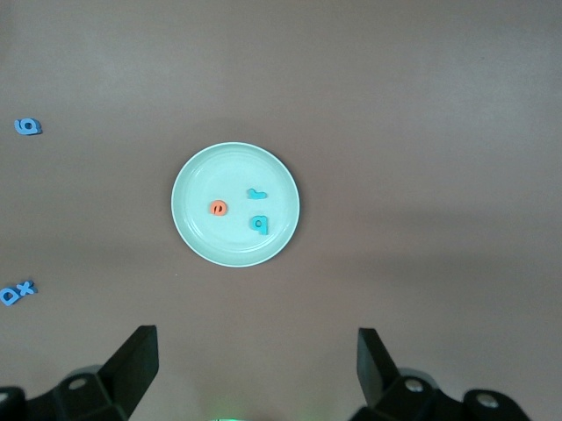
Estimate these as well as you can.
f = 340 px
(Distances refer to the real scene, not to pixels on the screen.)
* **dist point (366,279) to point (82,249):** 486 mm.
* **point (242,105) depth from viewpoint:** 515 mm.
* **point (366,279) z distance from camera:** 579 mm.
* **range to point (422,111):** 513 mm.
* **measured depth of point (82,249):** 575 mm.
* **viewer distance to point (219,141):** 529 mm.
